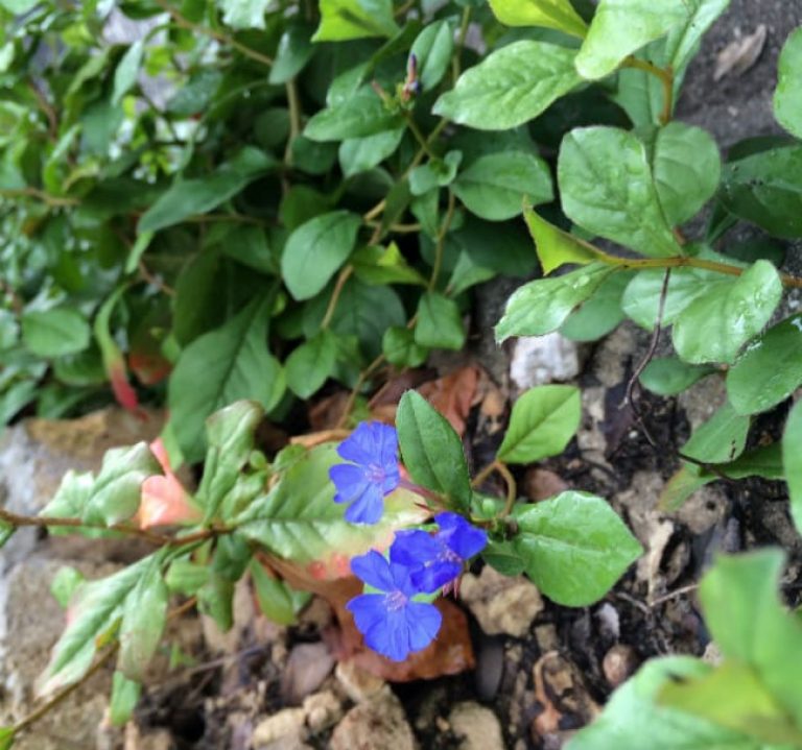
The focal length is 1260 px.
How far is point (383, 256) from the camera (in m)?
0.34
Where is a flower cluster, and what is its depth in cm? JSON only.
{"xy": [410, 582], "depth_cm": 24.0}
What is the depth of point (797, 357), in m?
0.25
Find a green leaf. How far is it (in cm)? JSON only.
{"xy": [320, 516], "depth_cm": 30.0}
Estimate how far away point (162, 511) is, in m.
0.32
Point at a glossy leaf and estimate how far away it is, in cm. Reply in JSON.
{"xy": [510, 86], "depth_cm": 27.5}
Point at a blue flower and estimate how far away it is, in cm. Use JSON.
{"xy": [392, 609], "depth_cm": 25.0}
